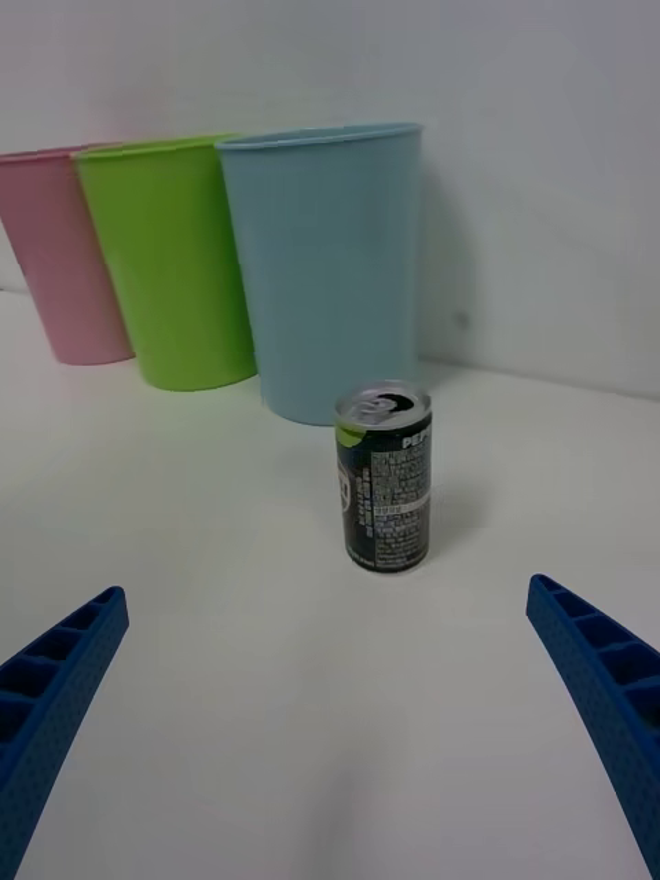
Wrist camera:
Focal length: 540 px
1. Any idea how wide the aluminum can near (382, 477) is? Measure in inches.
About 2.0 inches
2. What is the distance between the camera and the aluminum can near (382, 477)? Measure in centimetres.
About 28.1 centimetres
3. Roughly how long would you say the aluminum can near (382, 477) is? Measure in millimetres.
About 110 millimetres
